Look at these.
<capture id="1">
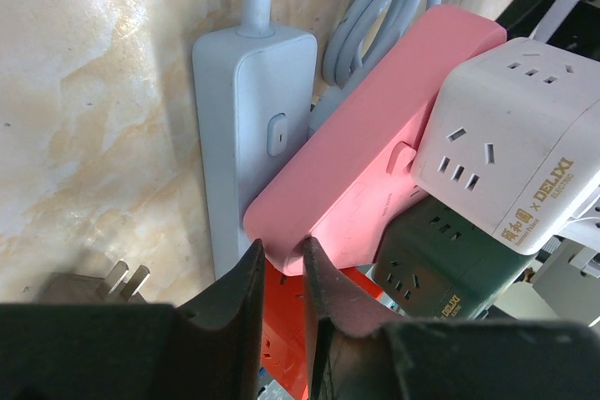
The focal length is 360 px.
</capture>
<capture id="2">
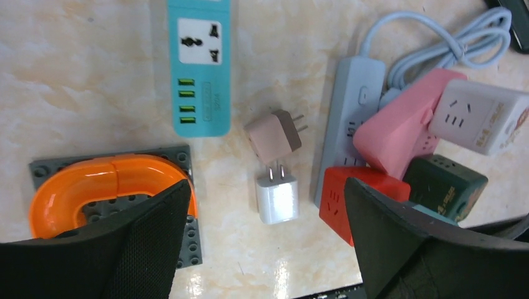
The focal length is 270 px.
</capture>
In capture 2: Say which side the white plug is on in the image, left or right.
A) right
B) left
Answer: A
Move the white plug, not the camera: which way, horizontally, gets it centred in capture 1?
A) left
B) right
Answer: A
